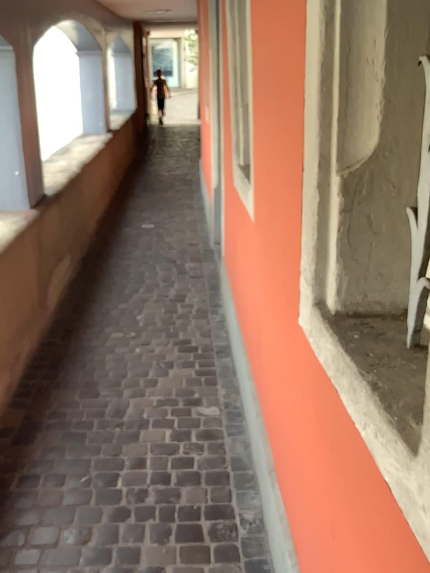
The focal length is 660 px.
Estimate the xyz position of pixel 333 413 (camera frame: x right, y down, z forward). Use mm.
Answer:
(219, 235, 1224)

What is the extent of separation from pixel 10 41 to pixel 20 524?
247 cm

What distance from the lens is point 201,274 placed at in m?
4.66

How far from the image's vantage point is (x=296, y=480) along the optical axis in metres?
1.67

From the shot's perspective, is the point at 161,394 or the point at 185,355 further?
the point at 185,355

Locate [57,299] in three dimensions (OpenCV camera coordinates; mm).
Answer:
(-1007, 84, 4186)

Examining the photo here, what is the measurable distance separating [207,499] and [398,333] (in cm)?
131

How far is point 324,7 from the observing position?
1243 millimetres

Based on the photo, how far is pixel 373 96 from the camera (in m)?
1.23

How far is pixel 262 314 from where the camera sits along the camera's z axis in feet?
6.40

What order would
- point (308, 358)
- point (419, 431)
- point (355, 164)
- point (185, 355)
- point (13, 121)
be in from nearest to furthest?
point (419, 431) < point (355, 164) < point (308, 358) < point (185, 355) < point (13, 121)

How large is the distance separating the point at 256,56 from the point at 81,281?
299 centimetres

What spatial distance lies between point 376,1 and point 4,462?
2088 millimetres

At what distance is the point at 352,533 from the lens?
1100 millimetres

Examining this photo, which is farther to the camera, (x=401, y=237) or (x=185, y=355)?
(x=185, y=355)

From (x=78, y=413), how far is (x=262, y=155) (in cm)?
164

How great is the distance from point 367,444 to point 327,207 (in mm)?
498

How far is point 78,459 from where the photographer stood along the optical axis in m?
2.54

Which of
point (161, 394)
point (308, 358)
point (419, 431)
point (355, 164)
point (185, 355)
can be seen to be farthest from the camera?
point (185, 355)

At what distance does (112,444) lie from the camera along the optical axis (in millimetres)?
2637

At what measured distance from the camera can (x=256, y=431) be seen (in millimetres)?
2737

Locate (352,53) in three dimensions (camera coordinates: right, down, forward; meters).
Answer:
(0.25, -0.42, 1.22)
